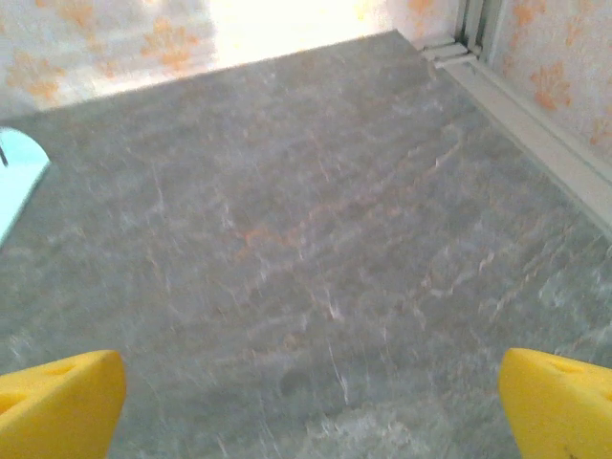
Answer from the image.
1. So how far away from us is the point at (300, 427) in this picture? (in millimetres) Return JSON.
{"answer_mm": 172}
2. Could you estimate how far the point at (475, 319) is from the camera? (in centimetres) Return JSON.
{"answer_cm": 19.5}
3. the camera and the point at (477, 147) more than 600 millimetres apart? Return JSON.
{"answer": false}
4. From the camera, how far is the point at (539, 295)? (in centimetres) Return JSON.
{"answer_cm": 20.0}
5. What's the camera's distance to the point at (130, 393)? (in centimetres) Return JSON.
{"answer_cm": 19.2}
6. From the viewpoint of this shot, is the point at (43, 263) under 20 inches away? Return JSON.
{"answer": true}
